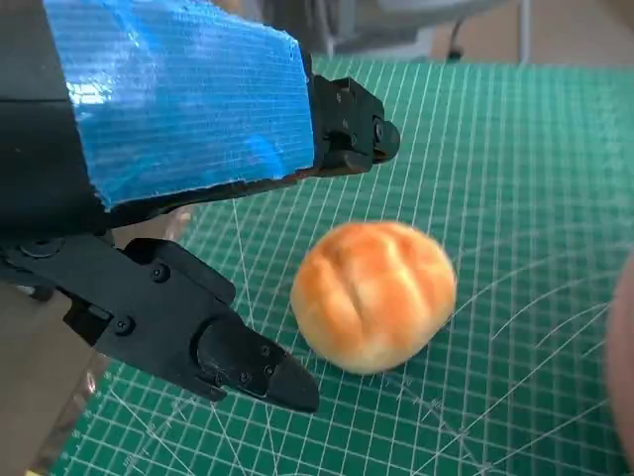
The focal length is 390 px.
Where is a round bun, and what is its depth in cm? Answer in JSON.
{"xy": [374, 295], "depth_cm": 16.6}
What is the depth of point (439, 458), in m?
0.167
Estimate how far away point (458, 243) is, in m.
0.224
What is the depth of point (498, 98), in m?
0.287
